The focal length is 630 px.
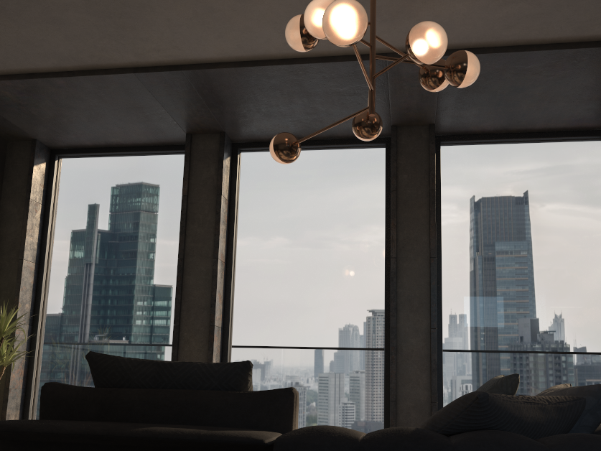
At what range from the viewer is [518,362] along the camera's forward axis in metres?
5.31

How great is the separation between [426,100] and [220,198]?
2.00m

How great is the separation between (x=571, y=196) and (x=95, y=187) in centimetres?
451

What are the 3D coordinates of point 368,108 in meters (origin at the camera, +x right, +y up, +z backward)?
(0.35, 0.59, -3.28)

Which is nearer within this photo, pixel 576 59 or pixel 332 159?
pixel 576 59

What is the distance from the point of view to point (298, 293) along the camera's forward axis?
19.0 ft

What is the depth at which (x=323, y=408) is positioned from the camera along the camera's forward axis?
18.0 feet

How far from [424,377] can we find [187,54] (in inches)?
123

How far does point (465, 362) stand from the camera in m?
5.38

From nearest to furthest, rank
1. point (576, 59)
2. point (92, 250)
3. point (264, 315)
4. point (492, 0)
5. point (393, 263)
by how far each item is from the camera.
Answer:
point (492, 0)
point (576, 59)
point (393, 263)
point (264, 315)
point (92, 250)

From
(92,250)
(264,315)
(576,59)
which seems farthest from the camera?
(92,250)

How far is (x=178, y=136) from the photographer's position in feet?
20.1

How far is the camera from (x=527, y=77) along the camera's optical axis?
4.81m

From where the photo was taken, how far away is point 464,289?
5538mm

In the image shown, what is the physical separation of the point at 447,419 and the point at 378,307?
4.03 metres

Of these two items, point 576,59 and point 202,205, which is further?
point 202,205

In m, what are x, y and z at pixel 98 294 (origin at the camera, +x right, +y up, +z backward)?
(-1.96, -0.66, -6.11)

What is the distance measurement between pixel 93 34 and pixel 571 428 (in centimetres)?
399

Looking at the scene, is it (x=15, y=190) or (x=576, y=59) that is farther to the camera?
(x=15, y=190)

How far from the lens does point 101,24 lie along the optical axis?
439 cm

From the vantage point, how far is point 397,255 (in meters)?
5.44

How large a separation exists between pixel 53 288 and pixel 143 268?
944 millimetres

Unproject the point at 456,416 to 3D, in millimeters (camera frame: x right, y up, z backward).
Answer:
(401, -490, -1597)
